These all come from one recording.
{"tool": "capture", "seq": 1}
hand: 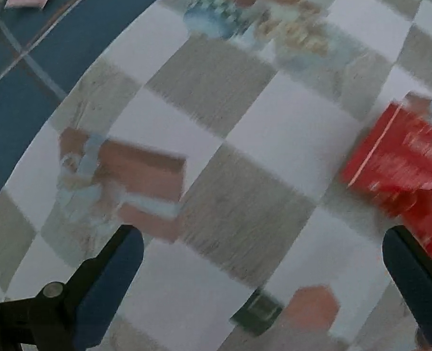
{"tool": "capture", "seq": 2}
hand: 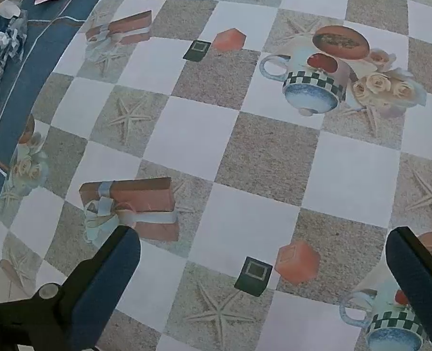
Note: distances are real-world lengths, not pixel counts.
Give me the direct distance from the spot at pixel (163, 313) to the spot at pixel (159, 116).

around 16.1 cm

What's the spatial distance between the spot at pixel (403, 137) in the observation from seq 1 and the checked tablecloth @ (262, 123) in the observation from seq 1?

around 8.4 cm

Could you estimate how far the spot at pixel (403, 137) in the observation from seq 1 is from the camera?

around 13.5 cm

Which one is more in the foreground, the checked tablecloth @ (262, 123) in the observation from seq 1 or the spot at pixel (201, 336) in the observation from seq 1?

the spot at pixel (201, 336) in the observation from seq 1

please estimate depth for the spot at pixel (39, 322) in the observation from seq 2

around 6.0 cm

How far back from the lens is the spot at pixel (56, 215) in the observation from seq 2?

around 24.9 cm

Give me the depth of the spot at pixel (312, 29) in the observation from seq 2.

around 23.8 cm

